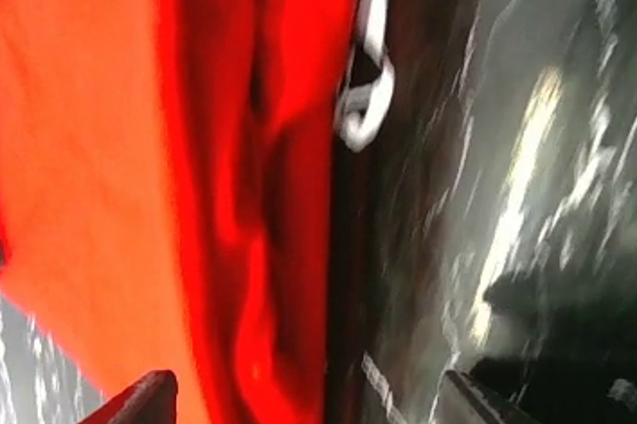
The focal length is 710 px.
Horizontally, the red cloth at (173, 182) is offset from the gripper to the left.
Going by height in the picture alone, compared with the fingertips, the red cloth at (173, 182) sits higher.
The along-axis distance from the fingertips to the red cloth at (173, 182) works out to 0.031 metres.
